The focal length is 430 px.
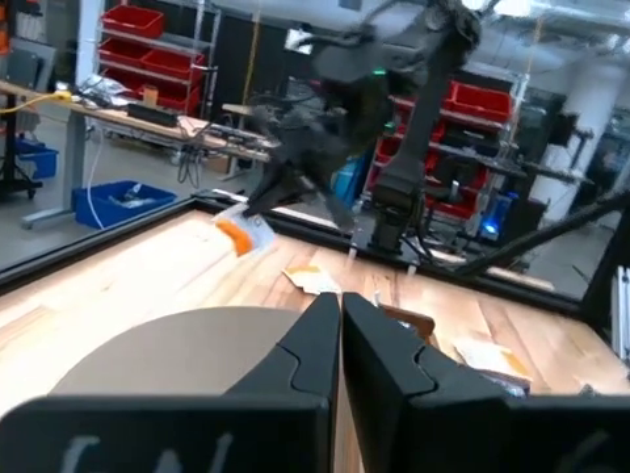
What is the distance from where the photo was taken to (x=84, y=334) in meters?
0.372

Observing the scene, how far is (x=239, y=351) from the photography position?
1.337 ft

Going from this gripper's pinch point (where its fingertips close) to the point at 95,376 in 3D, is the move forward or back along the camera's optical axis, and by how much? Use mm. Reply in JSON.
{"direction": "forward", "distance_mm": 215}

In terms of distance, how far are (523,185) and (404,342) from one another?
3980 millimetres

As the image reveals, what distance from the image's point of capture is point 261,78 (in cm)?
457.3

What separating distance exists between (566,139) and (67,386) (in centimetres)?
411.1

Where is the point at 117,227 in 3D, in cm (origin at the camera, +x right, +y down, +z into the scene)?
(-27.6, -1.2, 58.4)

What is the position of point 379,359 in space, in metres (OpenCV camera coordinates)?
(0.011, 0.020, 0.071)

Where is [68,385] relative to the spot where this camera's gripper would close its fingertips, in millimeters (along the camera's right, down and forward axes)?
(-191, 92, 200)

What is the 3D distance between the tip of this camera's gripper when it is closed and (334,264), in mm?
591

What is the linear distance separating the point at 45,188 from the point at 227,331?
10.329 feet

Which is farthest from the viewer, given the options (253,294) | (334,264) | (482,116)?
(482,116)

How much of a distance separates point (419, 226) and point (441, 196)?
117.84 inches

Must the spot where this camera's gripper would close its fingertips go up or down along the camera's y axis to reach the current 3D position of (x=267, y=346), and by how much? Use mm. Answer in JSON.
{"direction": "down", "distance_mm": 91}

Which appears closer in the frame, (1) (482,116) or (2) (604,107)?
(1) (482,116)

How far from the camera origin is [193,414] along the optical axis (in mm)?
34

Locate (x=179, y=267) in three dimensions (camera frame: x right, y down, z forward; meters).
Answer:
(-0.177, 0.040, 0.548)

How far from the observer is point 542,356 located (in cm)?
56.7

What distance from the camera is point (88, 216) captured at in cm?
254.3

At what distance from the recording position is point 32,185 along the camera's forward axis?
278.1 cm

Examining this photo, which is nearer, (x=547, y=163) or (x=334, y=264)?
(x=334, y=264)

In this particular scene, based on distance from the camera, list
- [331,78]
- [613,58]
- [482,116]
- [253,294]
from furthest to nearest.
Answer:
1. [613,58]
2. [482,116]
3. [253,294]
4. [331,78]

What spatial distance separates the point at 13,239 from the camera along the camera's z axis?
7.235 ft

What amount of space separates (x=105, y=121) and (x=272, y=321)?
2.048 meters

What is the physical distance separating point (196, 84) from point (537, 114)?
3251mm

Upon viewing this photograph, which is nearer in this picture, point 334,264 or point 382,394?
point 382,394

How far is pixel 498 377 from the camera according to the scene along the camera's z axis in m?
0.478
